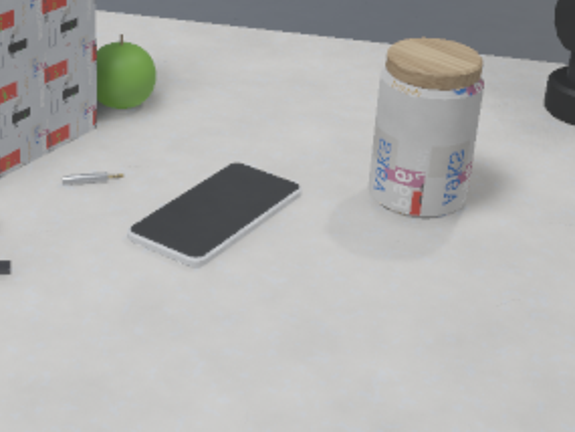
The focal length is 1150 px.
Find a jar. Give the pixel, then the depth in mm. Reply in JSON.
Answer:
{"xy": [426, 128], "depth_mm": 890}

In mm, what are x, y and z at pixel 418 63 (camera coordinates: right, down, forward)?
(101, -117, 884)

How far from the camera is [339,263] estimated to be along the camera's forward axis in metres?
0.87

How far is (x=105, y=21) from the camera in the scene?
1275 mm

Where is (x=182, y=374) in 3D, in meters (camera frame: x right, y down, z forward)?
(-0.067, 0.101, 0.743)

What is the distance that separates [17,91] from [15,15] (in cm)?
6.6

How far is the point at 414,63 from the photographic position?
0.88 m

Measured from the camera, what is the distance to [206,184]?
3.099 ft

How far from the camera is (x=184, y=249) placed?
857mm

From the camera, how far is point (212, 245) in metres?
0.86

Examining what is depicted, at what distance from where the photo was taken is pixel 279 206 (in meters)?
0.93

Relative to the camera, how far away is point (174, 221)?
0.89 meters
